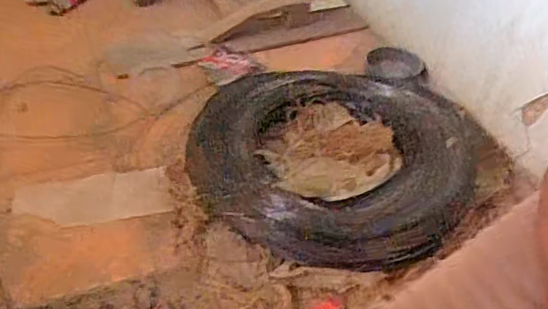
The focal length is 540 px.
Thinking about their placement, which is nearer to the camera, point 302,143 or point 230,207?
point 230,207

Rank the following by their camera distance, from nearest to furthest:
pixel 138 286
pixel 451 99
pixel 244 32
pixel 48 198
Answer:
pixel 138 286 → pixel 48 198 → pixel 451 99 → pixel 244 32

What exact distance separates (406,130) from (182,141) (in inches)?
11.95

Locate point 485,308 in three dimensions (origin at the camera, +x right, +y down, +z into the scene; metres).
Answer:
(0.144, 0.105, 0.371)

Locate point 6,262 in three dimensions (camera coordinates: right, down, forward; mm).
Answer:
(-293, 118, 596)

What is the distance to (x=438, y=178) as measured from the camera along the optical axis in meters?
0.661

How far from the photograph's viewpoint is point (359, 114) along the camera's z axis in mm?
764

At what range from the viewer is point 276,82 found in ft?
2.581

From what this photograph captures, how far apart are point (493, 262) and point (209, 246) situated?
0.327m

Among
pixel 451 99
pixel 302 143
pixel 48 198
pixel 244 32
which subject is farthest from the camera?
pixel 244 32

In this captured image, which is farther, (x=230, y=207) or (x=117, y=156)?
(x=117, y=156)

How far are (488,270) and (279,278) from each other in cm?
26.1

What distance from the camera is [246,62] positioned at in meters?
0.900

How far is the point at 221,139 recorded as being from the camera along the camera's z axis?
0.719 m

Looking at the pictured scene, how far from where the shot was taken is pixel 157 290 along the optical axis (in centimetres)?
58.4

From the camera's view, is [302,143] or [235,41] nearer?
[302,143]

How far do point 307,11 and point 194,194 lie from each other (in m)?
0.503

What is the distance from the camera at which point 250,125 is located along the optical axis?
0.742m

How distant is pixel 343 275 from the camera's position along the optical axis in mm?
595

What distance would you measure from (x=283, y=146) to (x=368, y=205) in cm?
15.0

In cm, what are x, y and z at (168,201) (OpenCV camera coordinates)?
(-12.8, 5.7, 66.0)

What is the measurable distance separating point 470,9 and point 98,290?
607 millimetres

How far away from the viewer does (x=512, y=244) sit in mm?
396
